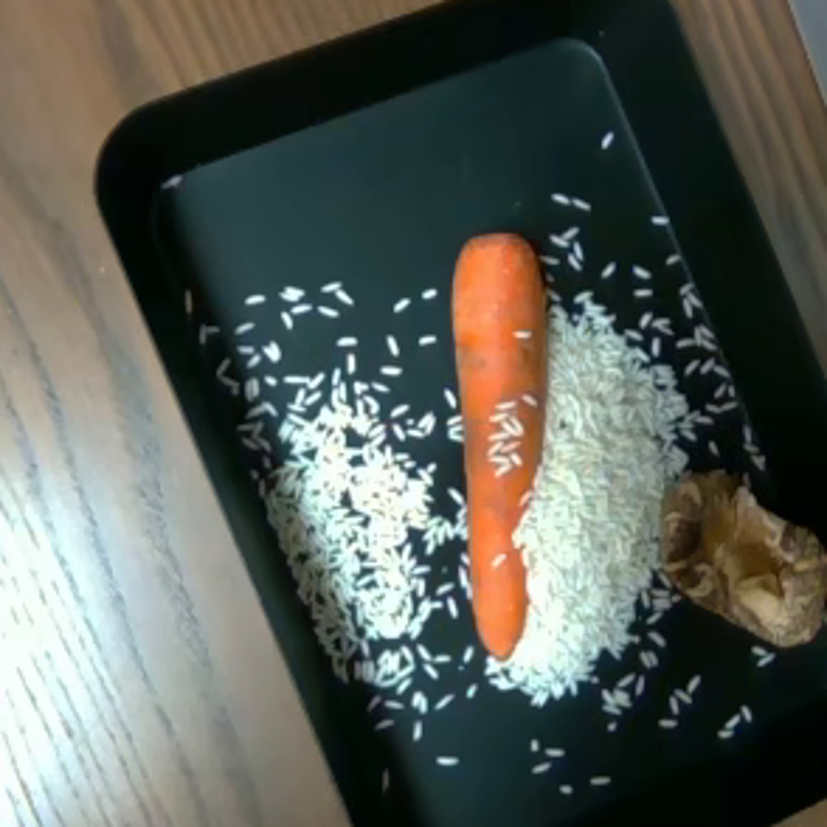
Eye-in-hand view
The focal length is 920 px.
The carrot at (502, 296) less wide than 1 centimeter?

no

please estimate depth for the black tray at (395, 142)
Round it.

31 centimeters

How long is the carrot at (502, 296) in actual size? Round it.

13 centimeters

